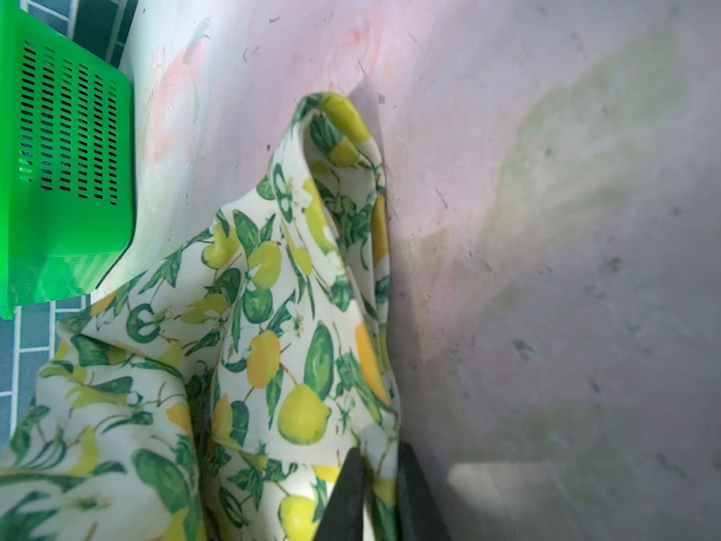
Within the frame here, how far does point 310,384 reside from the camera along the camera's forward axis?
0.390 feet

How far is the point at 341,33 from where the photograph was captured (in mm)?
124

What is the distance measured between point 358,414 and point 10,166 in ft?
1.149

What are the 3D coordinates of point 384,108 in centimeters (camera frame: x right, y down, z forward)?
(0.8, -5.1, 10.7)

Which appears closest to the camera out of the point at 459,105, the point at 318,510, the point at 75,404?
the point at 459,105

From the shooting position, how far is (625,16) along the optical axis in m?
0.063

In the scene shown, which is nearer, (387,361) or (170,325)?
(387,361)

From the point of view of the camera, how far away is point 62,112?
0.309 m

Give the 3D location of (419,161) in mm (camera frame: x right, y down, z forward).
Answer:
(19, -31, 97)

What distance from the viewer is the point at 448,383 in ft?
0.286

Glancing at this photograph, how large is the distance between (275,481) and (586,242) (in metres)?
0.135

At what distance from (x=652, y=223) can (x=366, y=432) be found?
0.084 meters

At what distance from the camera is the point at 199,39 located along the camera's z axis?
23.5cm

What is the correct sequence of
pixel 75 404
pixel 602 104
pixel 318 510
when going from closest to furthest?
pixel 602 104, pixel 318 510, pixel 75 404

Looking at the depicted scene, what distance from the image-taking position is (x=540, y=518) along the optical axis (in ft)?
0.229

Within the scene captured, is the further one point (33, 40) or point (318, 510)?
point (33, 40)

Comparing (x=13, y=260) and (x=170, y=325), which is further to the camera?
(x=13, y=260)

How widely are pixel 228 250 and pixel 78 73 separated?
1.058 ft

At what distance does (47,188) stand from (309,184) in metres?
0.331

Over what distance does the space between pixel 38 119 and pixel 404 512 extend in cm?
41.2

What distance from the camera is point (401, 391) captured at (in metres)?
0.098

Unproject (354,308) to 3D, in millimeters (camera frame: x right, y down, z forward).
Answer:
(-1, 10, 92)

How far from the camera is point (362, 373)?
0.093 meters
